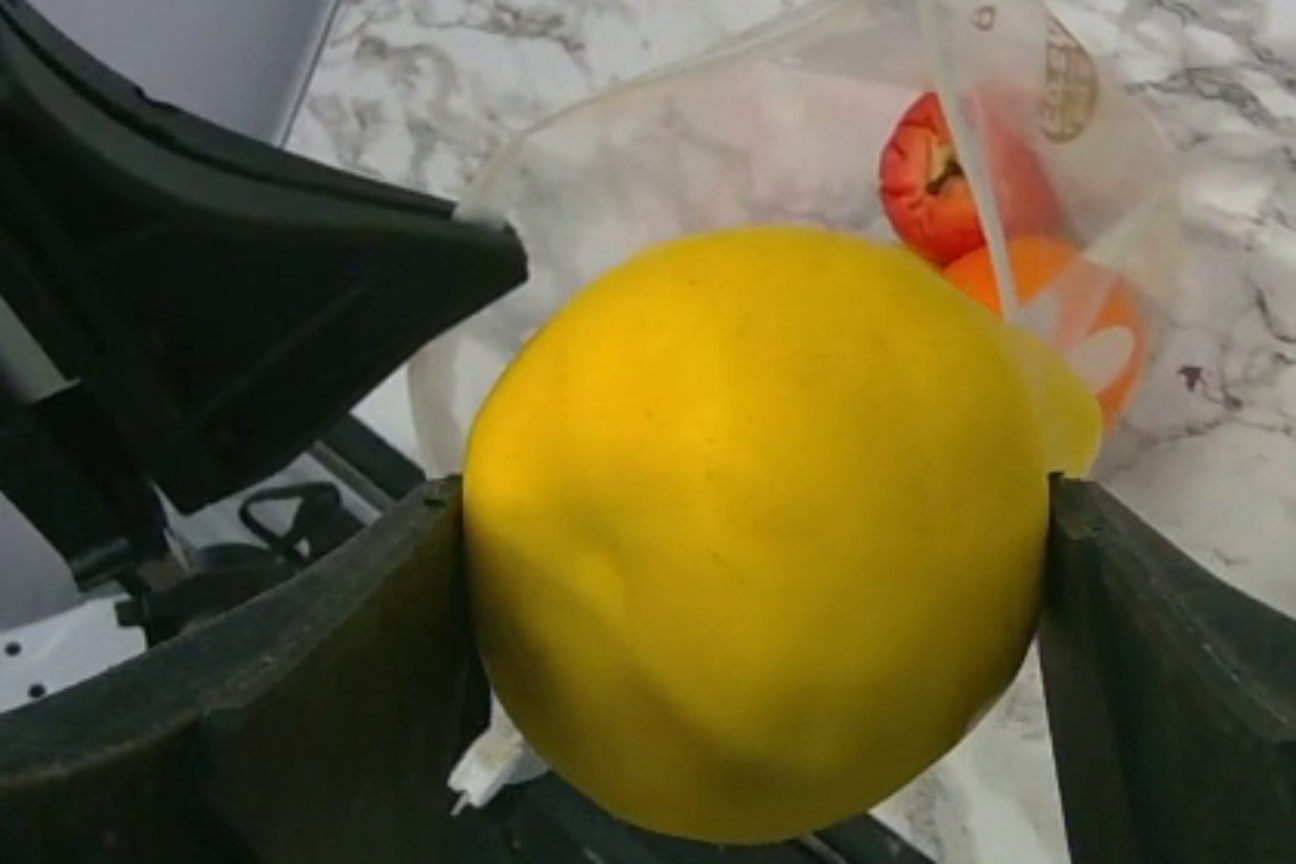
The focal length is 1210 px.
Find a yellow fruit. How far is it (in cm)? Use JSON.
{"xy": [760, 501], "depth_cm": 11.5}
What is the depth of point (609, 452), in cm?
12.1
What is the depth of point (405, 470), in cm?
61.8
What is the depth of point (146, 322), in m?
0.212
